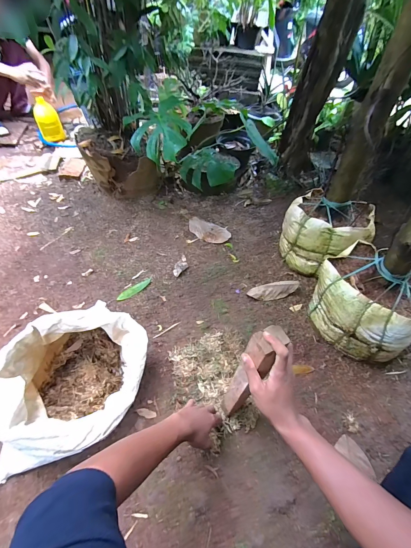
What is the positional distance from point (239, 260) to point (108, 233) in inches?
22.80

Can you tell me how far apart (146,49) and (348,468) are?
124.7 cm

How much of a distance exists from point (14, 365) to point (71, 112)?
2.10 meters

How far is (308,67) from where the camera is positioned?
4.071 feet

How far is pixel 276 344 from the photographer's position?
44.2cm

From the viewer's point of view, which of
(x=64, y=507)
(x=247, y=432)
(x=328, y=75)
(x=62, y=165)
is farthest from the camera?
(x=62, y=165)

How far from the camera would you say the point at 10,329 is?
2.834 feet

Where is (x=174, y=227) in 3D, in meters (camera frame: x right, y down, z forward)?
(-0.141, -0.214, 1.266)

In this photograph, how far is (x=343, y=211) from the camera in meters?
1.00

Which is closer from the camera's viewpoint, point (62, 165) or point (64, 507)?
point (64, 507)

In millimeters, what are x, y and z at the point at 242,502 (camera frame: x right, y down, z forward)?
(80, 495, 596)

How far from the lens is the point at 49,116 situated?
5.814ft

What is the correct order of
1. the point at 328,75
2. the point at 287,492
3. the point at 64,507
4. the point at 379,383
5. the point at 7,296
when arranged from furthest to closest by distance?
the point at 328,75 → the point at 7,296 → the point at 379,383 → the point at 287,492 → the point at 64,507

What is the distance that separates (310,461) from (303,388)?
15.80 inches

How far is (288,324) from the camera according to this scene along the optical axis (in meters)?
0.92

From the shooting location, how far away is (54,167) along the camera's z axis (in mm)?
1539

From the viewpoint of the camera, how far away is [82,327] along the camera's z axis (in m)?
0.65

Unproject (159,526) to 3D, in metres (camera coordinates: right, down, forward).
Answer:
(-0.094, 0.519, 0.565)

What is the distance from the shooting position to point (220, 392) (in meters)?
0.76

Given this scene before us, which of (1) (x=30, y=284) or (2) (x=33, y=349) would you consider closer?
(2) (x=33, y=349)

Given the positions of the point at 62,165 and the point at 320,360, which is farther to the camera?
the point at 62,165

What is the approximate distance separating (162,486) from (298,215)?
2.951 feet

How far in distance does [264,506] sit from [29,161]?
6.694 feet
